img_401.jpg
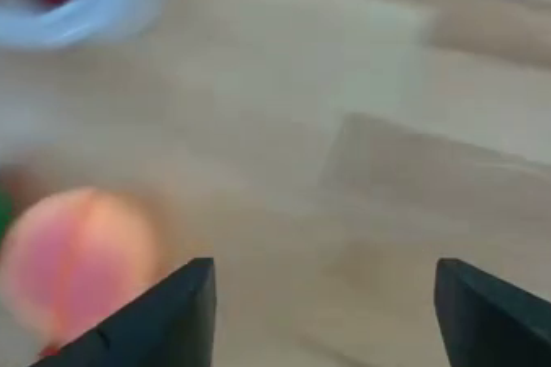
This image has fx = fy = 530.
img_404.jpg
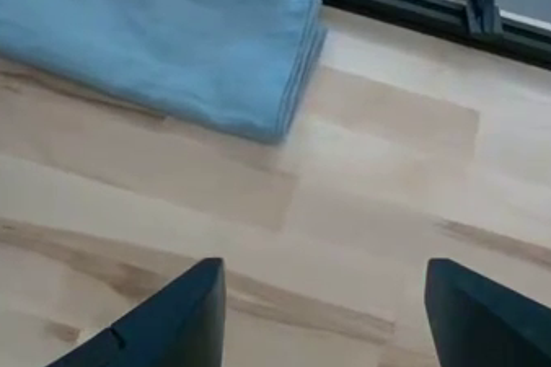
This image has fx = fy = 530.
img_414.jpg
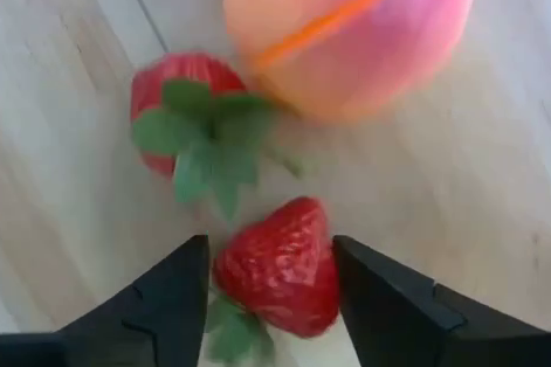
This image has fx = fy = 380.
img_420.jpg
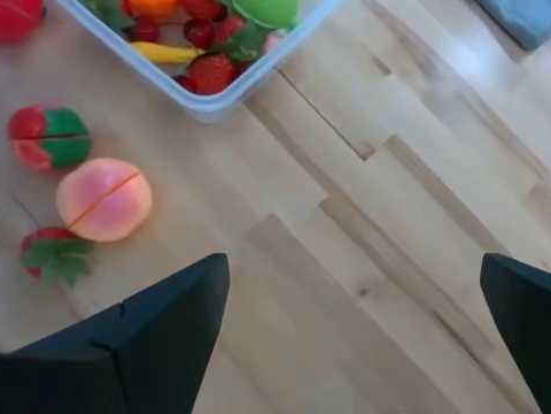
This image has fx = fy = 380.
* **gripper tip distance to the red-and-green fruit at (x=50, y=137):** 0.23 meters
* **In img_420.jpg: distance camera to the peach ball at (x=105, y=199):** 0.22 meters
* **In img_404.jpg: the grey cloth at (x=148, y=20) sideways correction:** left 0.11 meters
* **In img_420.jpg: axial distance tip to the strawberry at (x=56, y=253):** 0.10 meters
